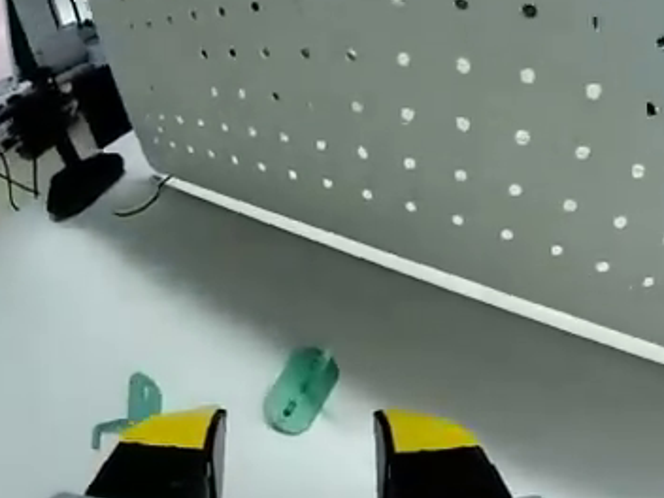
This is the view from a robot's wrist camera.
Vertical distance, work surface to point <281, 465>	0.0 in
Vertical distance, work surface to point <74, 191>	0.6 in
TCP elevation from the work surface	2.1 in
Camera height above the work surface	6.9 in
